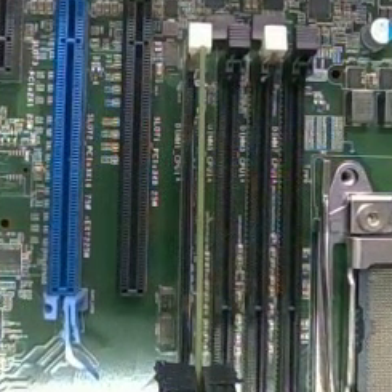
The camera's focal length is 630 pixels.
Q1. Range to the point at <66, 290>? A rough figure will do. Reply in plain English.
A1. I'd estimate 7 inches.

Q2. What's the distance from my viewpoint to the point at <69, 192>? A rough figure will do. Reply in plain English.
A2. Roughly 8 inches from the viewpoint.

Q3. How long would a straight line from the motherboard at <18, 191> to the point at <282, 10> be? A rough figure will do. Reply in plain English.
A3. My estimate is 4 inches.

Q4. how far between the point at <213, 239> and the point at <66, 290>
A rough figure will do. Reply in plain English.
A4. The distance is about 2 inches.

